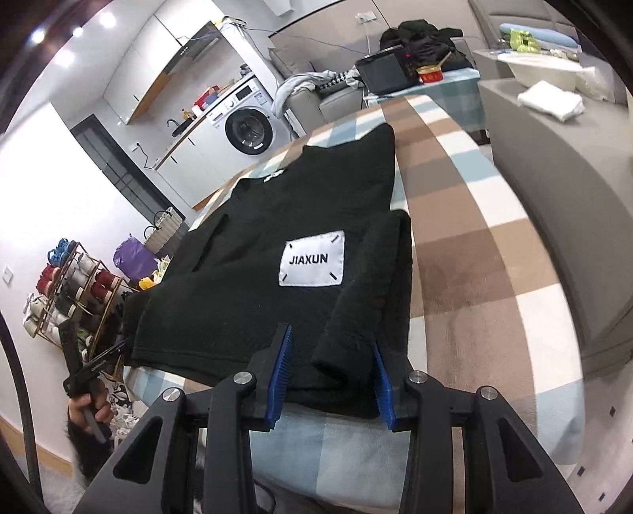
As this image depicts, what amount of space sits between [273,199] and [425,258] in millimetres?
271

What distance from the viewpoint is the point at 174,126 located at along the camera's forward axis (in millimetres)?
2395

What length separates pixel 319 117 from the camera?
5.438ft

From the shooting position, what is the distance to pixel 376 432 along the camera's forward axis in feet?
0.398

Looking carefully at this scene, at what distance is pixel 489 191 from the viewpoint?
0.615ft

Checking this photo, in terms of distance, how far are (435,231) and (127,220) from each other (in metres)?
2.547

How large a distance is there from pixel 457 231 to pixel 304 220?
0.570ft

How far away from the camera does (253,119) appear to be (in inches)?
74.61

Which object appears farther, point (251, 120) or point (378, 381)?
point (251, 120)

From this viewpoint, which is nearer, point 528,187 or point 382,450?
point 382,450

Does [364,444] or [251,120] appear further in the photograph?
[251,120]

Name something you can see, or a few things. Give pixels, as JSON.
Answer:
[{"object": "grey bench", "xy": [553, 177]}, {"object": "white JIAXUN label", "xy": [313, 259]}]

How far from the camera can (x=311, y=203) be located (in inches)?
11.77

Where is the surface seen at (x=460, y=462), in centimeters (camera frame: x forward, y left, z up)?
(8.6, -7.1, -10.1)

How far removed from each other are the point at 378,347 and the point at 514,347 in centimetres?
9.0

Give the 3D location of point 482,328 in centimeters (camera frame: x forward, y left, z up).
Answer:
(12.8, -9.6, -3.4)

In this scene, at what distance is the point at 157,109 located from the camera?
2169 millimetres

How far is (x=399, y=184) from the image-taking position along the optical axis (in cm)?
25.8
